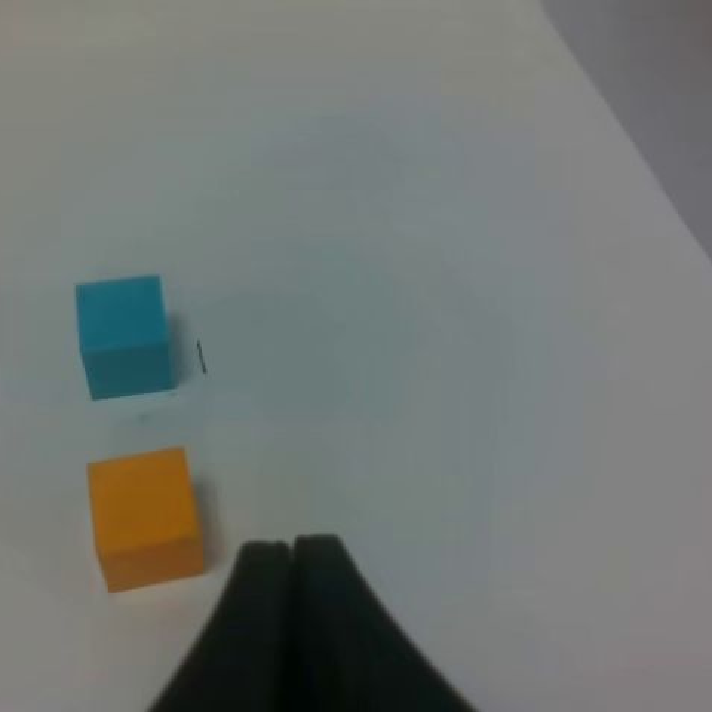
<question>Which way, right or left, must a person slide the blue cube at <120, 312> in this image to put it in line with the gripper?</question>
<answer>right</answer>
<question>left or right: gripper position relative to the orange cube at <147, 525> in the image?</question>
<answer>right</answer>
<question>Looking at the picture, is the blue cube at <120, 312> down or up from the orange cube at <147, 525>? Just say which.</question>
<answer>up</answer>
